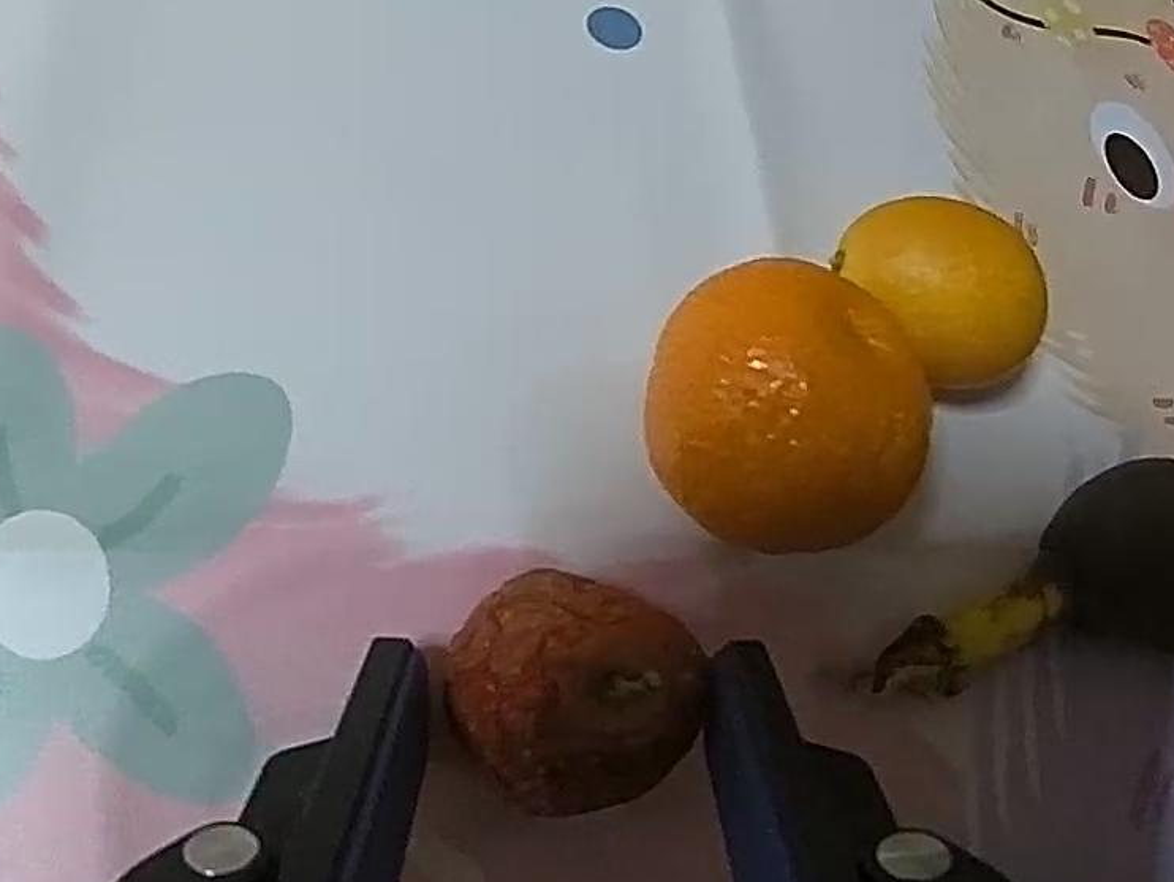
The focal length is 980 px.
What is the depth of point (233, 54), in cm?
15.2
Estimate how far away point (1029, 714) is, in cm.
14.7
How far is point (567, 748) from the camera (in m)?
0.107
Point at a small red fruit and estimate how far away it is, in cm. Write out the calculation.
Position in the image: (570, 684)
Opposite edges: (468, 616), (670, 767)
Size in the image = √((670 − 468)² + (767 − 616)²) = 252 px
Physical size ≈ 3.0 cm
Depth = focal length × physical size / size in the image = 980 × 3.0 / 252 = 11.7 cm
